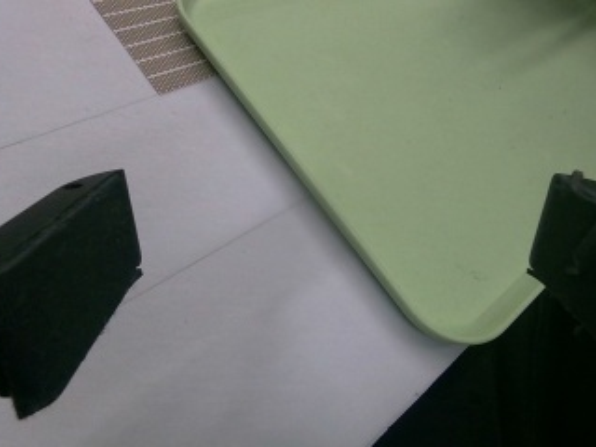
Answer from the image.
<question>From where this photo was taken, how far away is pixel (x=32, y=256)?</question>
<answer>0.061 metres</answer>
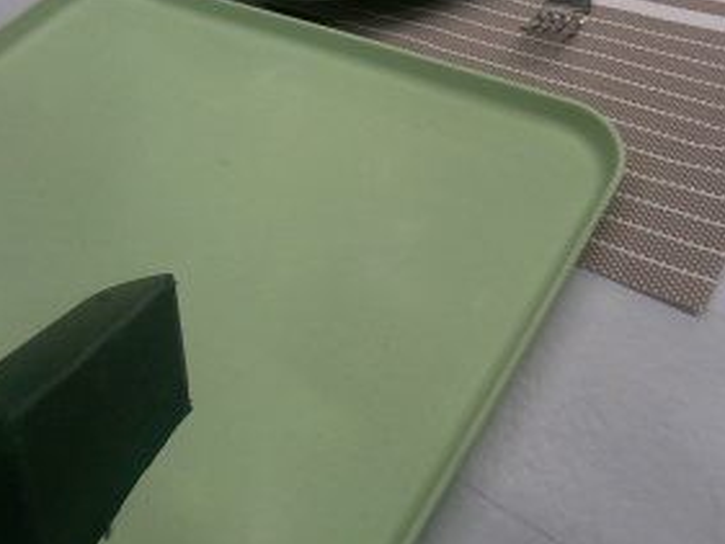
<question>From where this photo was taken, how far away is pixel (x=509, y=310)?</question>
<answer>0.198 metres</answer>
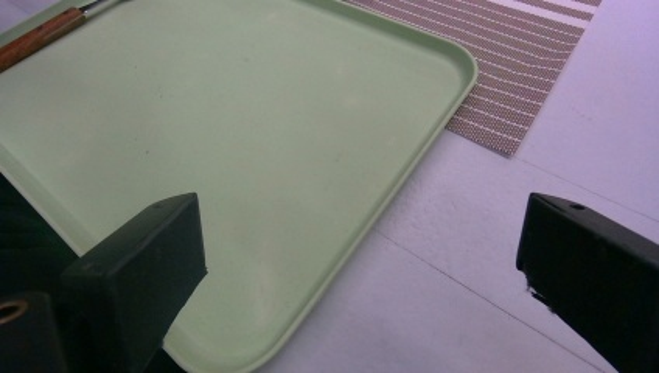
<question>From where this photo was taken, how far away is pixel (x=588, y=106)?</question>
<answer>0.228 metres</answer>
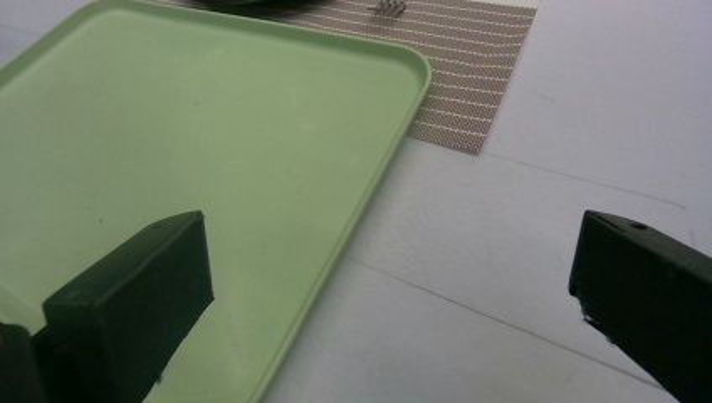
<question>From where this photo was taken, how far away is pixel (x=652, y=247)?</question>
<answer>0.072 metres</answer>
